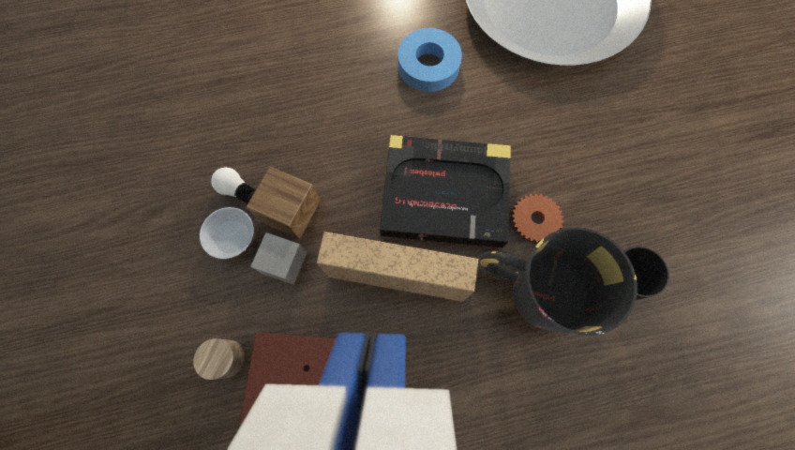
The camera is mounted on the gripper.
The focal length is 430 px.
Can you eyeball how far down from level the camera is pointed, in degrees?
73 deg

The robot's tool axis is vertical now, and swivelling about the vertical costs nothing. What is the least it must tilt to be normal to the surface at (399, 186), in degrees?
0 deg

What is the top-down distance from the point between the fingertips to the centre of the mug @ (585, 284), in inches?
6.7 in

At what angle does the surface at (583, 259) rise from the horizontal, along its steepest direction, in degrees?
84 deg

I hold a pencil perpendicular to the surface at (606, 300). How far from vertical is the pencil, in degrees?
84 deg

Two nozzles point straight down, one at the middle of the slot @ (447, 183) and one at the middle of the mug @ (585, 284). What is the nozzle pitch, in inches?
5.7 in

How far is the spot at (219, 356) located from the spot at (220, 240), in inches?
4.6 in

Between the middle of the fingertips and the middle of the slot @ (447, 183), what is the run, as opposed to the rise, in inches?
7.1 in

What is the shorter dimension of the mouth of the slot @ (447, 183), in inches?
2.0 in

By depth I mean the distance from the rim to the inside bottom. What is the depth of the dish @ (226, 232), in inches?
0.6 in

